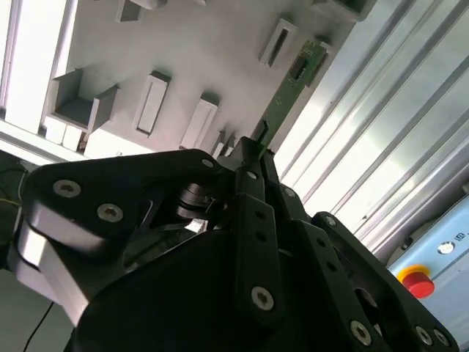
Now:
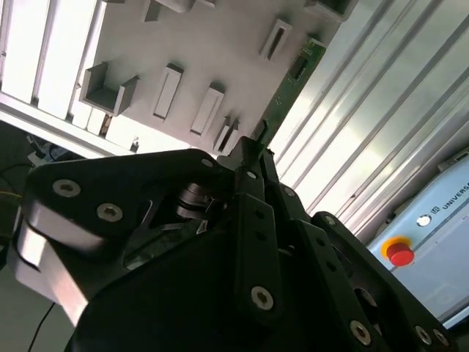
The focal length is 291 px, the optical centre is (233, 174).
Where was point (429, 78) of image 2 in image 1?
[456, 87]
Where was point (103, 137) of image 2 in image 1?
[82, 153]
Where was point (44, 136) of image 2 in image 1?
[15, 153]
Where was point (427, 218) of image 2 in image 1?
[450, 245]
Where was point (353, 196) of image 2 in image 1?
[365, 217]
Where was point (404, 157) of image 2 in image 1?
[427, 173]
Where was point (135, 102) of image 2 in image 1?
[115, 114]
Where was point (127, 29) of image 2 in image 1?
[103, 31]
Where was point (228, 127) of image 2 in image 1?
[222, 144]
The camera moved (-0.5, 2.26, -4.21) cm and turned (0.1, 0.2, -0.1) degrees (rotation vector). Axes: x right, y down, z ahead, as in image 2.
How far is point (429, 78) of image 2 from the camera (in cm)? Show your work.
Same point in image 1: (456, 87)
Lens distortion: small
Corrected for the turn = (456, 87) rotated by (-0.1, -0.2, 0.1) degrees = (454, 88)
Shift in x = 454 - 429 = 25 px
Pixels from centre = 454 - 233 = 221 px
Depth = (focal length × move right - pixels from centre × move ahead) / shift = (291 × (-0.5) - 221 × (-4.21)) / 25 = (-145.5 - (-930.41)) / 25 = 784.91 / 25 = 31.4 cm
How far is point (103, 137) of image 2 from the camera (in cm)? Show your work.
Same point in image 1: (82, 153)
Lens distortion: small
Corrected for the turn = (82, 153) rotated by (-0.1, -0.2, 0.1) degrees = (81, 153)
Shift in x = 81 - 103 = -22 px
Pixels from centre = 81 - 233 = -152 px
Depth = (focal length × move right - pixels from centre × move ahead) / shift = (291 × (-0.5) - (-152) × (-4.21)) / (-22) = (-145.5 - 639.92) / (-22) = -785.42 / (-22) = 35.7 cm
